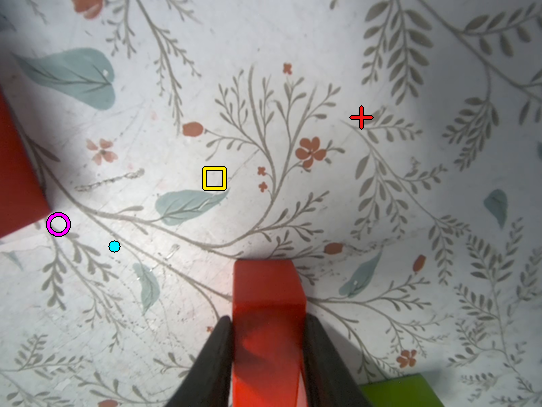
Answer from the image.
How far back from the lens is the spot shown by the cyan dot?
105 millimeters
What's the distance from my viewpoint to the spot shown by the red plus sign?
101 millimeters
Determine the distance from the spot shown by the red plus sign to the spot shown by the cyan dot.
126 millimeters
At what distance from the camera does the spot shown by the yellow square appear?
102 millimeters
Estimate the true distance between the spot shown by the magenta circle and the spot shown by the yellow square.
71 millimeters
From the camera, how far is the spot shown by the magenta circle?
100 millimeters
